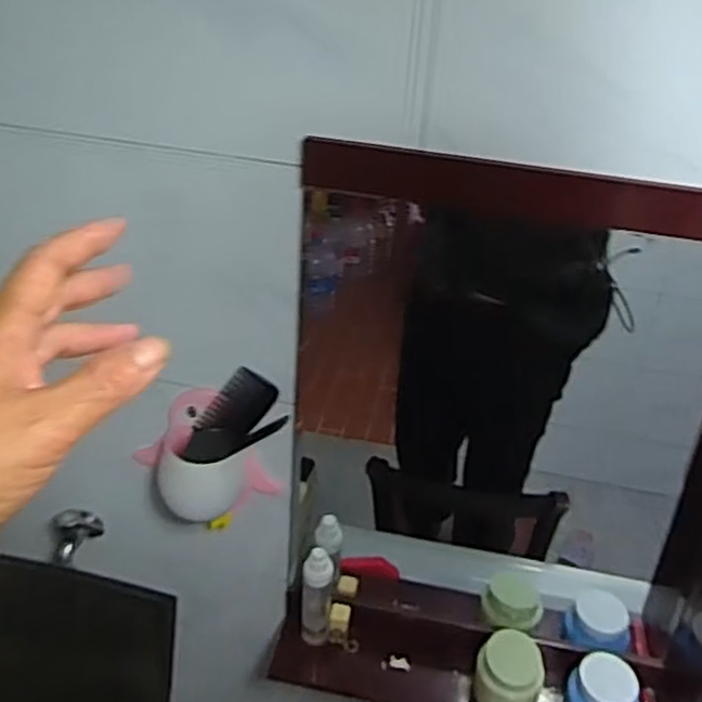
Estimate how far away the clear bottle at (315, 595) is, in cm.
97.3
